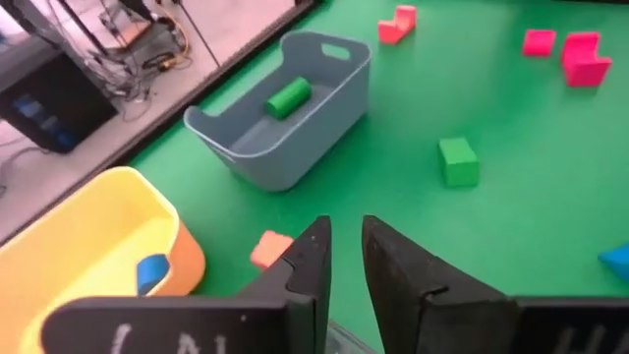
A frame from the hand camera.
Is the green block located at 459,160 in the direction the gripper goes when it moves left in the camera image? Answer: No
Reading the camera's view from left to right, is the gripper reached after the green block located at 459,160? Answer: No
